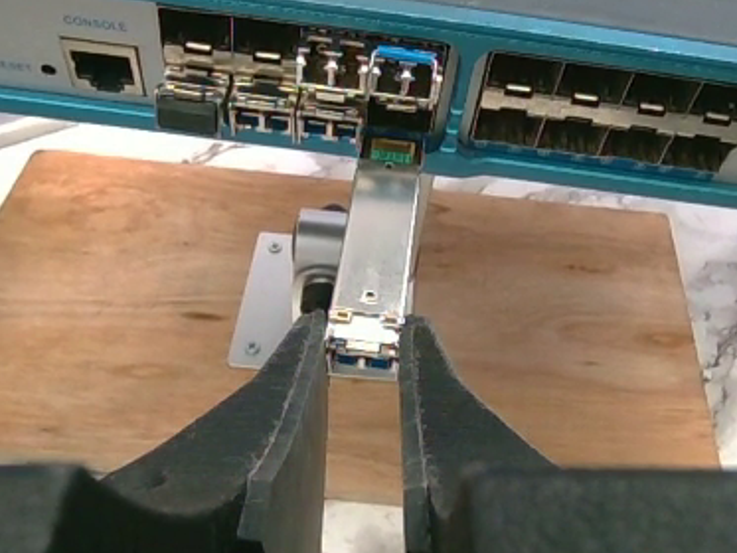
What distance is there between the surface at (526,70) and the surface at (303,137)? -> 5 centimetres
If I'm looking through this camera, how far away is the surface at (125,0)? -> 15 centimetres
Roughly how far is the surface at (467,419) from the surface at (133,348) in the actual scene? -> 38 centimetres
